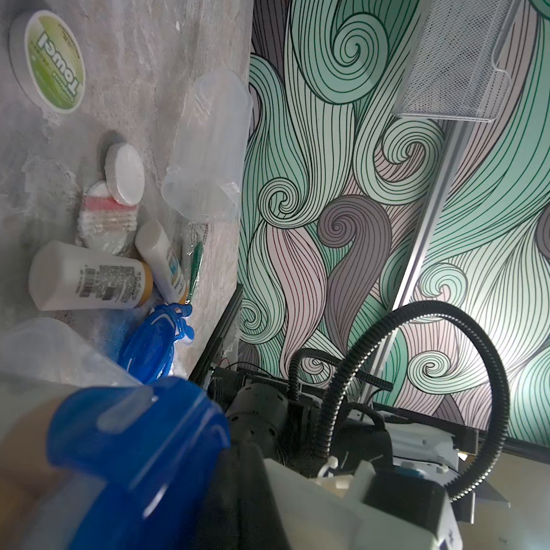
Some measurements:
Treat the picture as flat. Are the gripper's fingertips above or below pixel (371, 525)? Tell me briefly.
The gripper's fingertips appear above pixel (371, 525) in the picture.
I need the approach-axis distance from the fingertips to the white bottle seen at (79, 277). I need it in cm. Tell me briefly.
11.2 centimetres or so.
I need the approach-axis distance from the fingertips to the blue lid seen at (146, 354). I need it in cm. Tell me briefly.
17.8 centimetres or so.
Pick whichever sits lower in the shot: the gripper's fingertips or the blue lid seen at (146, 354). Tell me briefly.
In the shot, the gripper's fingertips appear lower than the blue lid seen at (146, 354).
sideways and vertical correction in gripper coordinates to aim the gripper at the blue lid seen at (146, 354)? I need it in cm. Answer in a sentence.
Go 8.5 centimetres left and 10.9 centimetres down.
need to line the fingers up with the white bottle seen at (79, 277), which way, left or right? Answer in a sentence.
For the white bottle seen at (79, 277), it's left.
